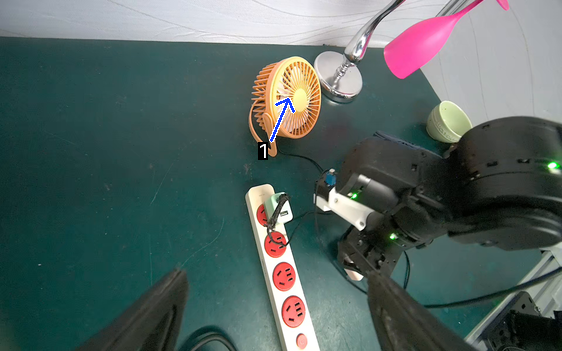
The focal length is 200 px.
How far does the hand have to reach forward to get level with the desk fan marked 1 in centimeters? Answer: roughly 28.4 cm
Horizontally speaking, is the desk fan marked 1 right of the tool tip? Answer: yes
